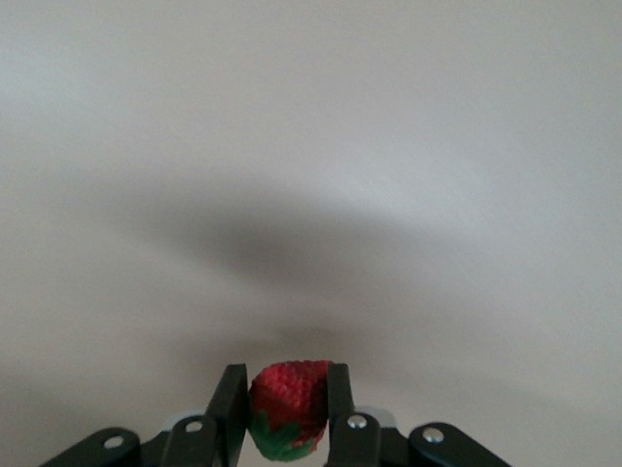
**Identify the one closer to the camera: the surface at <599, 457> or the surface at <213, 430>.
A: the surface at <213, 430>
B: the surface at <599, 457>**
A

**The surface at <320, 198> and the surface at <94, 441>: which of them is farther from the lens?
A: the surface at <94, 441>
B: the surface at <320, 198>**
B

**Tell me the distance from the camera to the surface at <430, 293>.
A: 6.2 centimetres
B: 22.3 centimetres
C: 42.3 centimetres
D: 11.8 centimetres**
B

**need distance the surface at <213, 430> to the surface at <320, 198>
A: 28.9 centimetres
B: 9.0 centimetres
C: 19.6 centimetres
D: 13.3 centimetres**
D

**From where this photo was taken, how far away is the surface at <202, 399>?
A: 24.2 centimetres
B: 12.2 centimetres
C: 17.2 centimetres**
A

